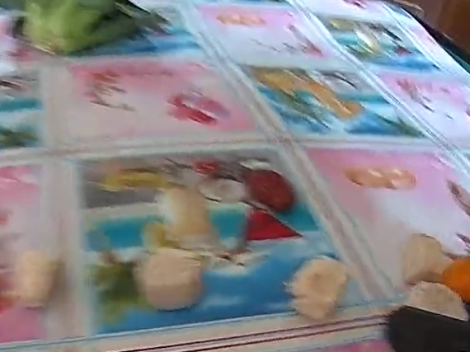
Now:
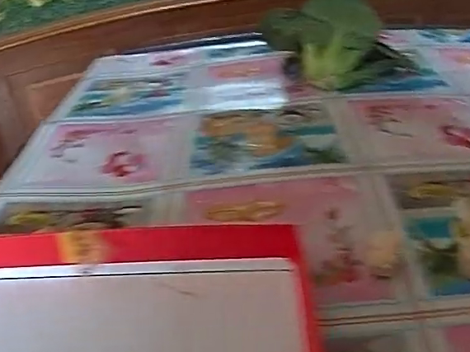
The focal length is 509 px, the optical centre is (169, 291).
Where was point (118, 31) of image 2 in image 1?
out of view
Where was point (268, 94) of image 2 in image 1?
out of view
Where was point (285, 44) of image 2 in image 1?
[12, 3]
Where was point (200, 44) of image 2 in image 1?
out of view
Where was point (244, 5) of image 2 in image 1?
out of view
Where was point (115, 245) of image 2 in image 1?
out of view
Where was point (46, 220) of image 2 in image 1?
out of view
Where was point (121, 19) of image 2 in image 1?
out of view
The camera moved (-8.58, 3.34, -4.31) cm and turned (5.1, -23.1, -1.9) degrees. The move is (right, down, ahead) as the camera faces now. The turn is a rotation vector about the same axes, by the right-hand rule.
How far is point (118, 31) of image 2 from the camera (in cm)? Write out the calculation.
Match in image 1: out of view, so can't triangulate
Estimated depth ≈ 121.9 cm
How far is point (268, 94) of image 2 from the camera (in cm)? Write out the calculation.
Match in image 1: out of view, so can't triangulate
Estimated depth ≈ 48.4 cm
